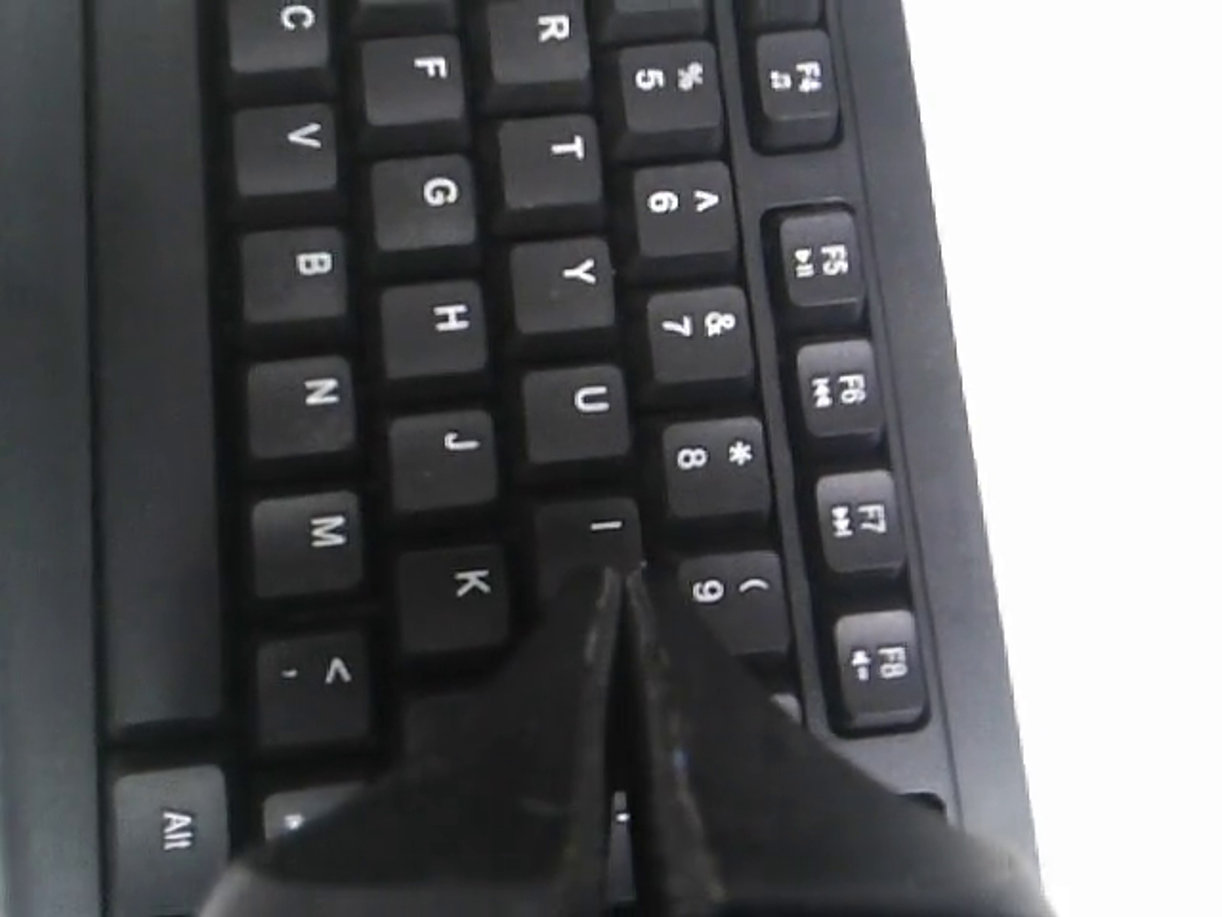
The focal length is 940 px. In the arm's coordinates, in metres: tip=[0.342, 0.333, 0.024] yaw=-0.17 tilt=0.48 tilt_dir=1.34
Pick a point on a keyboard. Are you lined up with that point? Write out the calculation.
Keyboard: pixel (489, 297)
Where the gripper would land: (617, 673)
Error right in the picture ≈ -0.019 m
Error up in the picture ≈ 0.054 m
Picture right, in the arm's axes = (cos(yaw), sin(yaw)) = (cos(-0.17), sin(-0.17)) = (0.986, -0.169)
Picture up, in the arm's axes = (-sin(yaw), cos(yaw)) = (0.169, 0.986)
Move = error right * picture right + error up * picture up = -0.019 * (0.986, -0.169) + 0.054 * (0.169, 0.986) = (-0.010, 0.056) m
New position = tip + move = (0.342, 0.333) + (-0.010, 0.056) = (0.332, 0.389) m
Length of the move = sqrt((-0.010)^2 + 0.056^2) = 0.057 m
Lined up (within 0.02 m)? 0.057 >= 0.02, so no
